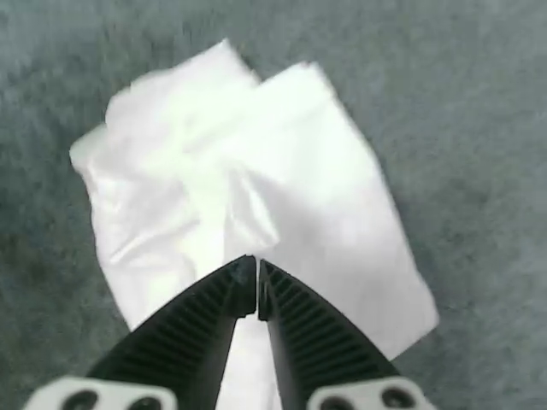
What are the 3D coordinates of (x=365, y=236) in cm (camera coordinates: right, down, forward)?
(4.4, 1.6, 20.2)

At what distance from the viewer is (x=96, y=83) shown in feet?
0.62

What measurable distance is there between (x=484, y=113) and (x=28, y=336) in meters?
0.27

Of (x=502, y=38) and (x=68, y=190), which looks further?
(x=502, y=38)

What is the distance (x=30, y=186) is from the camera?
0.606ft

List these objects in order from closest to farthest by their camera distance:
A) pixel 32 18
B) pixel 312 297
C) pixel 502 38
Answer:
pixel 312 297 → pixel 32 18 → pixel 502 38

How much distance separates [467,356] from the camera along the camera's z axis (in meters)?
0.22

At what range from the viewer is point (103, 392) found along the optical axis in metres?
0.07

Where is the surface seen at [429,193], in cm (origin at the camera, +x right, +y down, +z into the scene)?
(8.3, -0.7, 21.7)

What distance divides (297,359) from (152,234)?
118 millimetres

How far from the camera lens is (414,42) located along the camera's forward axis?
0.21 meters

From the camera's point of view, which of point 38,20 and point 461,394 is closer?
point 38,20

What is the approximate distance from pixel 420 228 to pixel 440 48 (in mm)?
102

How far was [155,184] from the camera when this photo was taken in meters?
0.19

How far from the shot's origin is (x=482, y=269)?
0.22 meters

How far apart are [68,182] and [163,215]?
4.9 cm

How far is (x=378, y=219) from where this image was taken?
203 mm

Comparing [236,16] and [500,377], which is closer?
[236,16]

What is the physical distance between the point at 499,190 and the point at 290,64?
0.14 m

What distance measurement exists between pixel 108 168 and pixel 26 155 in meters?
0.04

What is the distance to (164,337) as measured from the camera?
0.299 feet

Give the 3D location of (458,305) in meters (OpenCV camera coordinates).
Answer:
(0.101, 0.057, 0.221)

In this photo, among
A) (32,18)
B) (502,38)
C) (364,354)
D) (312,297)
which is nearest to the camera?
(364,354)
